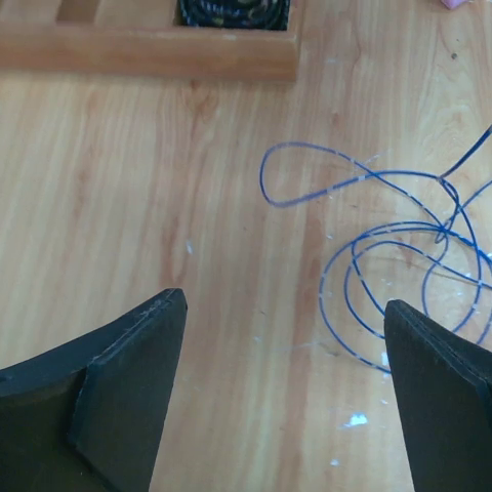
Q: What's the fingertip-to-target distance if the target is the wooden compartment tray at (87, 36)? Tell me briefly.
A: Around 10.8 in to the wooden compartment tray.
